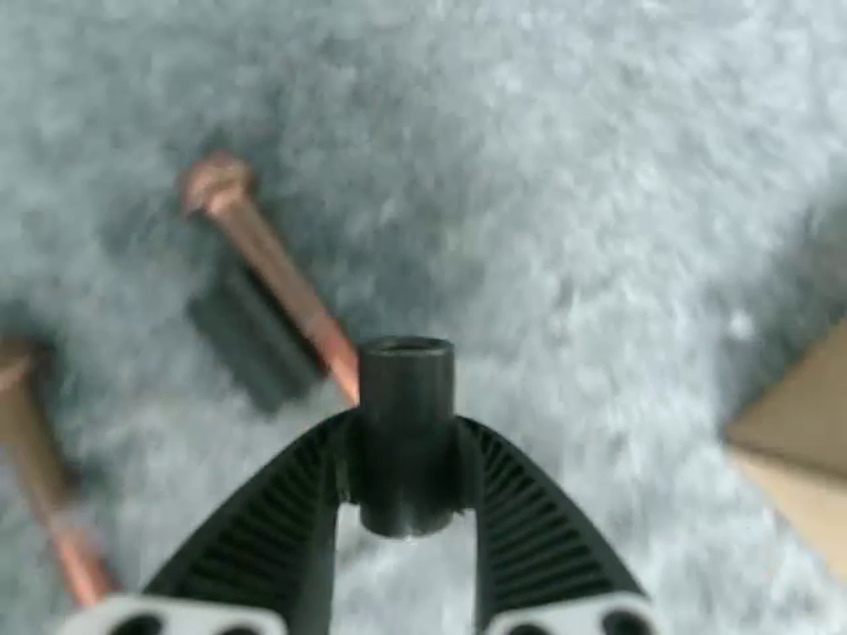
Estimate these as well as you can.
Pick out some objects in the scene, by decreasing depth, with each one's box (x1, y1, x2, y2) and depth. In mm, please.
1. cardboard box: [725, 321, 847, 581], 142 mm
2. copper bolt: [0, 339, 114, 606], 134 mm
3. copper bolt: [183, 151, 359, 405], 133 mm

